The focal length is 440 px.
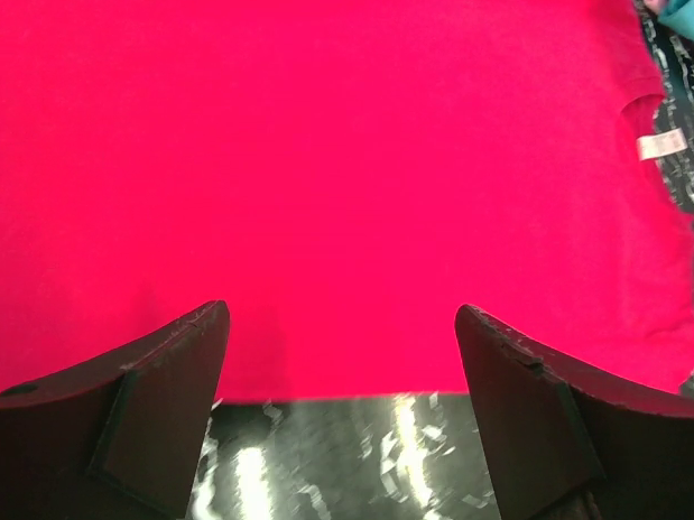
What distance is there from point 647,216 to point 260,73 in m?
0.381

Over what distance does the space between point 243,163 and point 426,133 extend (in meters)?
0.146

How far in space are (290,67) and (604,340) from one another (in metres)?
0.322

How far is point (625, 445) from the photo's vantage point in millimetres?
62

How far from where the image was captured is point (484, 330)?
0.125 m

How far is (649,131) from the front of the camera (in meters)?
0.466

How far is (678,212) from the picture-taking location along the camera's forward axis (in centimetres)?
44.5

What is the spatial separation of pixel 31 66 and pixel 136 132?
0.194ft

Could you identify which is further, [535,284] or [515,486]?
[535,284]

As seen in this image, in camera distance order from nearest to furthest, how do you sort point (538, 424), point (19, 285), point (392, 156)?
point (538, 424) → point (19, 285) → point (392, 156)

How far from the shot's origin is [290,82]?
29.5 centimetres

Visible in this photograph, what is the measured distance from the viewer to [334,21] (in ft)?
1.066

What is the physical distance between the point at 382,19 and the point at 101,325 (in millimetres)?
300

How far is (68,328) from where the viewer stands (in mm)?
207

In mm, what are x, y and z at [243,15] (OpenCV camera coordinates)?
(-69, -165, 293)

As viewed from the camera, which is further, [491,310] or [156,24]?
[491,310]

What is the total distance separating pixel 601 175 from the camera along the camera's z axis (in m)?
0.409

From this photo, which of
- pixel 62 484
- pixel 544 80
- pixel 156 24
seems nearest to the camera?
pixel 62 484

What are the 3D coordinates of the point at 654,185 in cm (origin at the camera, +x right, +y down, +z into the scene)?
(31.4, -7.6, 44.2)

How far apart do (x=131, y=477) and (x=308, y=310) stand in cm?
17.6

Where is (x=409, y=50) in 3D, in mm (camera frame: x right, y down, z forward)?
(50, -168, 350)

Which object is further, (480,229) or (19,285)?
(480,229)

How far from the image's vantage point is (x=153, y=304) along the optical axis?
22.5 cm
